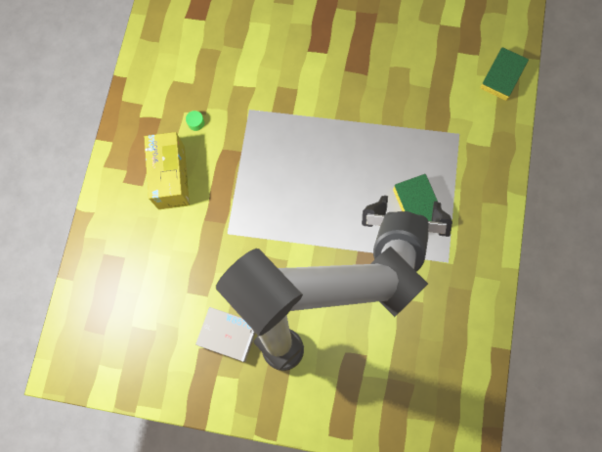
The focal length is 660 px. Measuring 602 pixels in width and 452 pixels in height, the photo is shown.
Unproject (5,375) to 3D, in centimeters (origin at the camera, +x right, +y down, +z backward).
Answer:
(-82.0, 41.4, -181.6)

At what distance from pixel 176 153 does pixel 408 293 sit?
635mm

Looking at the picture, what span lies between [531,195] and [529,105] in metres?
0.638

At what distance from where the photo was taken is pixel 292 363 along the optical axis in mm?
1162

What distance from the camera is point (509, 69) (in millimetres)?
1300

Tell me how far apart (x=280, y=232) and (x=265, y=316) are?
66.6 cm

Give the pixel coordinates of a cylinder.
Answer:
[194,120]

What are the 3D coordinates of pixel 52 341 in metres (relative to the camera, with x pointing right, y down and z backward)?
(-0.464, 0.216, -1.222)

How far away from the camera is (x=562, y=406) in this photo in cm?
174.1

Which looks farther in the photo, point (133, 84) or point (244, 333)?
point (133, 84)

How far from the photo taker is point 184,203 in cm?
125.7

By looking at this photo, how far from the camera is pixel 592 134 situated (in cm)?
193.0

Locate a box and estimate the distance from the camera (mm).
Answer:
(226,335), 1185 mm

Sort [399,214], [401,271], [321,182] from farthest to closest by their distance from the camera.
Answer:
[321,182], [399,214], [401,271]

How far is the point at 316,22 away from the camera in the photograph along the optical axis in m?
1.371

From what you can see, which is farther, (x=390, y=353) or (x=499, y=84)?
(x=499, y=84)

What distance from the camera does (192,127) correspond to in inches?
51.32

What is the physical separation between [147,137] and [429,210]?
549 mm

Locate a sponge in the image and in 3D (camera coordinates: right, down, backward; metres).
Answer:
(504, 73), at (0.404, -0.301, -1.299)

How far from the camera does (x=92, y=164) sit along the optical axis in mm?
1309
